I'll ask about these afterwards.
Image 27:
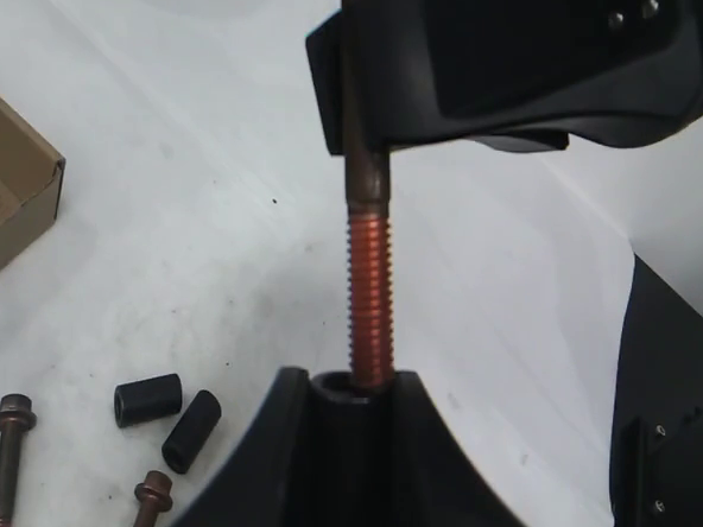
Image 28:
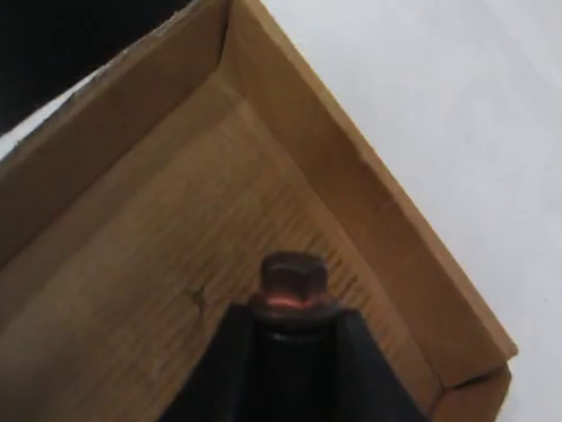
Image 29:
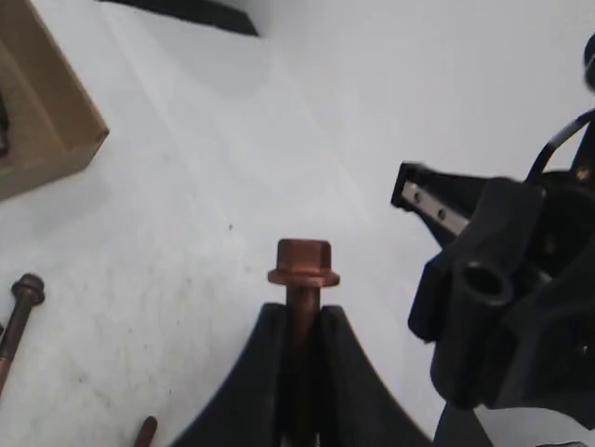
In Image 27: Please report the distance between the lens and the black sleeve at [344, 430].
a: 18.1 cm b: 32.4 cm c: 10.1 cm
c
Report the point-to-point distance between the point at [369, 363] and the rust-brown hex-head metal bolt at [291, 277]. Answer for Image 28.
2.1 cm
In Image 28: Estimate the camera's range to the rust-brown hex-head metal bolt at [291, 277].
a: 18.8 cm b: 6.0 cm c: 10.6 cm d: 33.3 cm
c
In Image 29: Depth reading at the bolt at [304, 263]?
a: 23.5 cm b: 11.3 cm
b
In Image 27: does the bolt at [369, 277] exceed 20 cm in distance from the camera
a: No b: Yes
a
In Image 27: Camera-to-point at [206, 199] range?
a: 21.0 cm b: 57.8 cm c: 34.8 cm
c
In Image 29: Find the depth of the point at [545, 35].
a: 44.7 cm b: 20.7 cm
a
